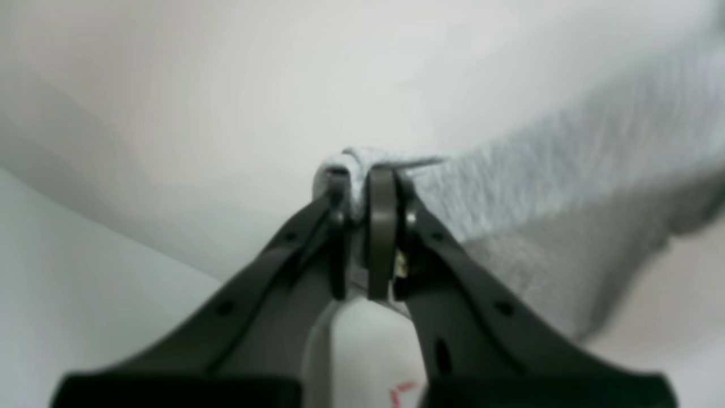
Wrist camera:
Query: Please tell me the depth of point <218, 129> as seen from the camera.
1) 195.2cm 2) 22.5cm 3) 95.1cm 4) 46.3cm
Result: 4
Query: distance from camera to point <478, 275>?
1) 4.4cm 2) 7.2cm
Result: 2
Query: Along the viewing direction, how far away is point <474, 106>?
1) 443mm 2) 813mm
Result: 1
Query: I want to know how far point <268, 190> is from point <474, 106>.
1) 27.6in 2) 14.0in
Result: 2
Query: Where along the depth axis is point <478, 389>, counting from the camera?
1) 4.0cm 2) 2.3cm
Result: 1
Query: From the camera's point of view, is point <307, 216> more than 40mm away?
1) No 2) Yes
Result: 2
